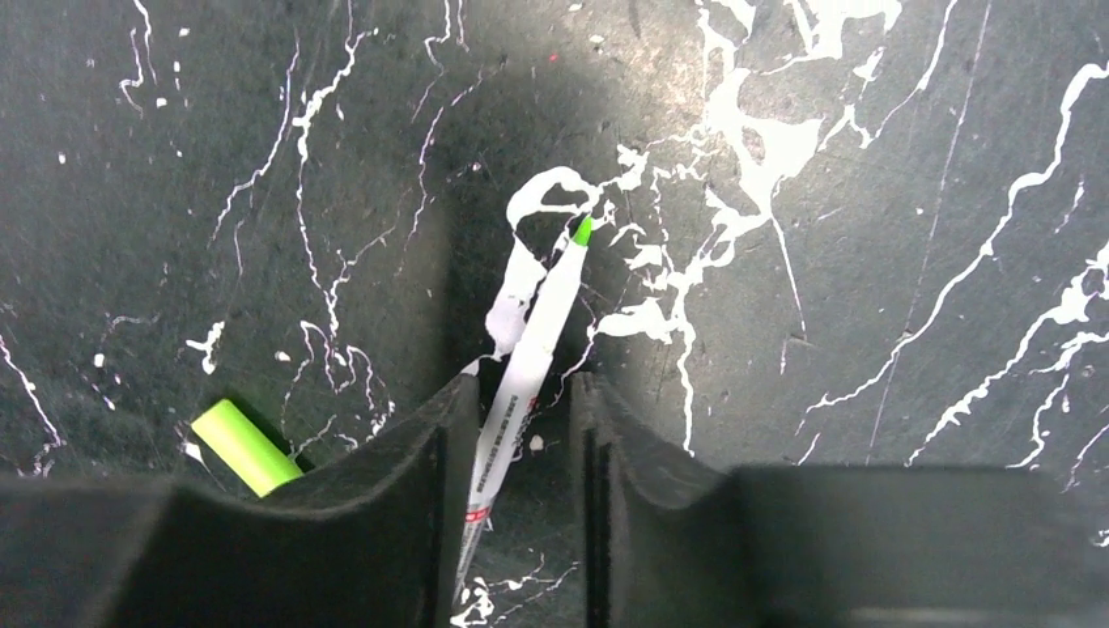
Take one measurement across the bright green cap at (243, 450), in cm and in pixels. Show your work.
Physical size ≈ 1.2 cm
Edges: (228, 466), (262, 432)
Size in the image = √((262 − 228)² + (466 − 432)²) = 48 px
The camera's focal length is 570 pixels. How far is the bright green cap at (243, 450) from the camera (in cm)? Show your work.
Distance = focal length × physical size ÷ size in the image = 570 × 1.2 ÷ 48 = 14.2 cm
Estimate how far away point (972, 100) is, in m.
0.13
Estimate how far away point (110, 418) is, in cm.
15.7
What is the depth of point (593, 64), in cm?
12.5
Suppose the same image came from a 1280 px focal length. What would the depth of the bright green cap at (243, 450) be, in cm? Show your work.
Distance = focal length × physical size ÷ size in the image = 1280 × 1.2 ÷ 48 = 32.0 cm
